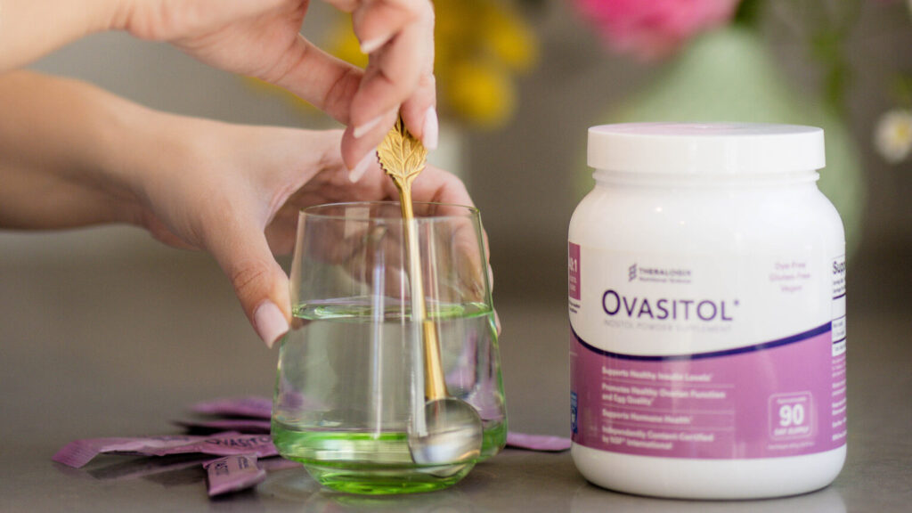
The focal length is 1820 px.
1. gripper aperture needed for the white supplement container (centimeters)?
10.3
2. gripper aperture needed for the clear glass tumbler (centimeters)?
8.2
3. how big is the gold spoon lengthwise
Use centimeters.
13.1
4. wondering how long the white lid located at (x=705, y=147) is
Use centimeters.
8.8
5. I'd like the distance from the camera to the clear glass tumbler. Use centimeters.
68.7
